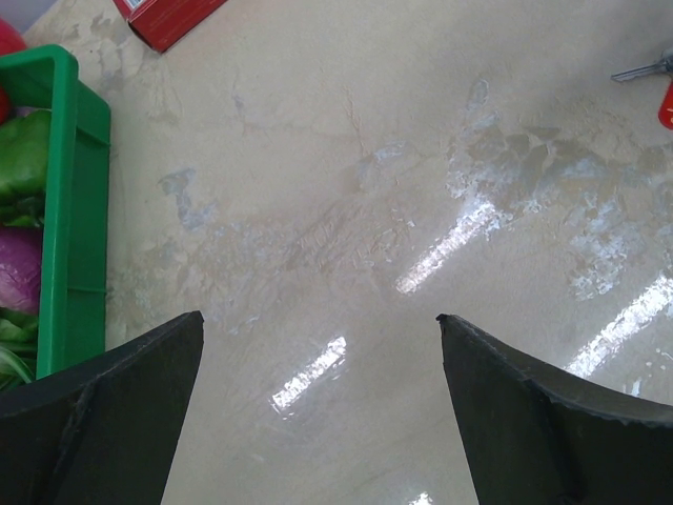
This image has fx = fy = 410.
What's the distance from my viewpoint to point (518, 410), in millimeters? 85 mm.
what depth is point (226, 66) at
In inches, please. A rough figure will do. Its depth is about 14 in.
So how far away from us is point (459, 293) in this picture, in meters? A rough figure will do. It's 0.28 m away.
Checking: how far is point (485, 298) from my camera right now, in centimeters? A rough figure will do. 27 cm from the camera.
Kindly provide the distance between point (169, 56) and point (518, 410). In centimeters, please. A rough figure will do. approx 40 cm
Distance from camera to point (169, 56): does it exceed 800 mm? no
